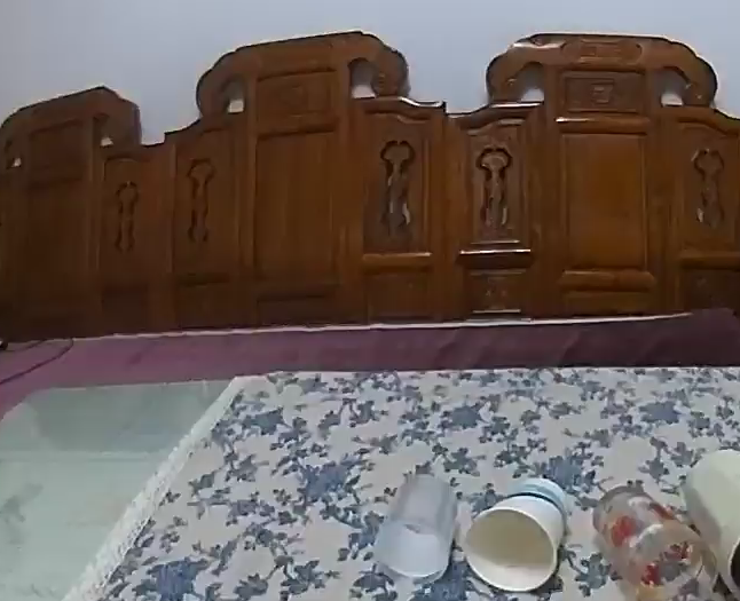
1. Where in the image can you see a carved wooden sofa?
(360,223)
2. Which has the lower depth value, pixel (575,582) or pixel (733,53)?
pixel (575,582)
3. distance from camera to the white paper cup at (516,534)?
0.49 metres
